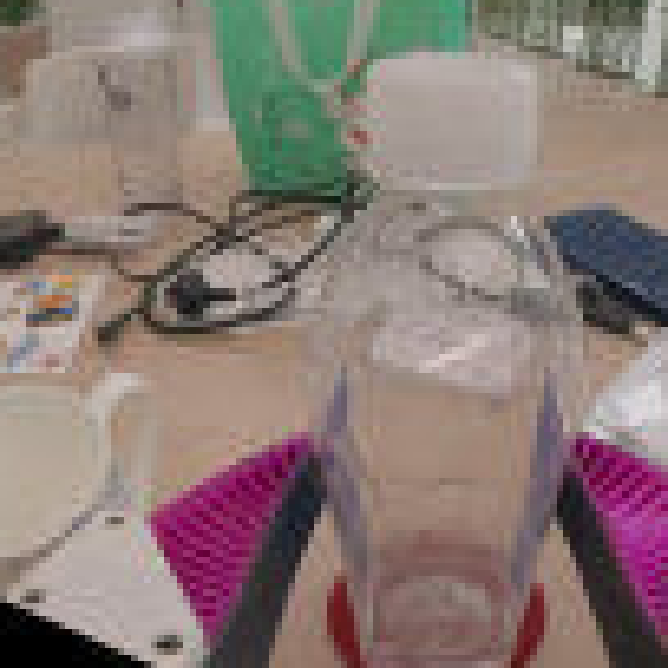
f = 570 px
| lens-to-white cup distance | 20.3 centimeters |
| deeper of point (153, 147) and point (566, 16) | point (566, 16) |
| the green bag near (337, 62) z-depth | 51.2 centimeters |
